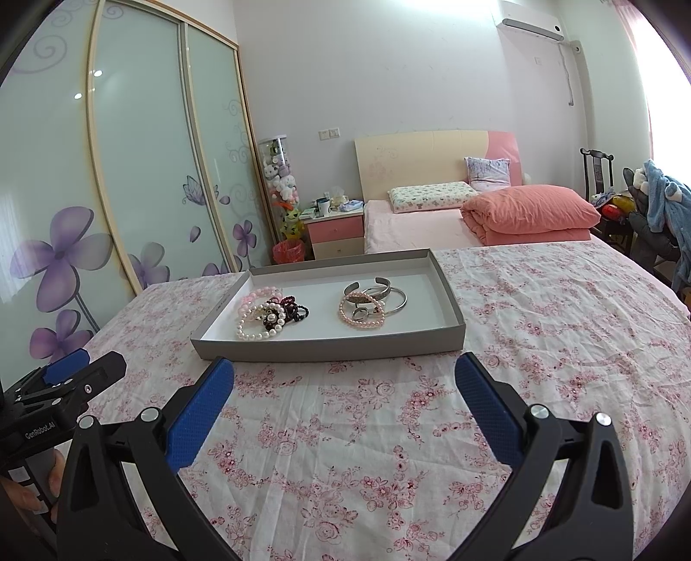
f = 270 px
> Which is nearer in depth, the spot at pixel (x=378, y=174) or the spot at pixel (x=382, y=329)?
Going with the spot at pixel (x=382, y=329).
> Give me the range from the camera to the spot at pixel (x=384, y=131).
It's 1.983 m away.
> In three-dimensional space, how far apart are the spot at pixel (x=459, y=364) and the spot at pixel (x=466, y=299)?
About 0.261 m, straight-line.
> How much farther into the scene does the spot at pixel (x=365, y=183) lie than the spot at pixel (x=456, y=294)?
It's 1.779 m farther away.
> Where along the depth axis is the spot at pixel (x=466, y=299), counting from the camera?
The spot at pixel (x=466, y=299) sits about 0.336 m away.
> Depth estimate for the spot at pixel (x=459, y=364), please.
The depth is 0.102 m.
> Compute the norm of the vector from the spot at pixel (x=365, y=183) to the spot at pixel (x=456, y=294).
They're about 1.964 m apart.
